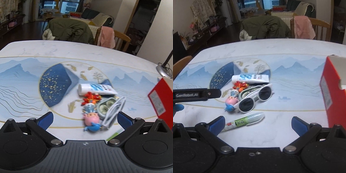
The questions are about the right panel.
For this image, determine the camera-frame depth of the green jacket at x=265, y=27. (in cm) Somewhere near 114.5 cm.
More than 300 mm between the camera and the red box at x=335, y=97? Nope.
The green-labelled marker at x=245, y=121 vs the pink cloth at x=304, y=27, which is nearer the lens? It's the green-labelled marker.
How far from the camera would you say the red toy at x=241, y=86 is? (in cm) The depth is 34.8 cm.
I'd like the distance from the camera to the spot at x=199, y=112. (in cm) The spot at x=199, y=112 sits about 32.1 cm away.
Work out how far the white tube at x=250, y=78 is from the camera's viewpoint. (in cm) Close to 35.5 cm.
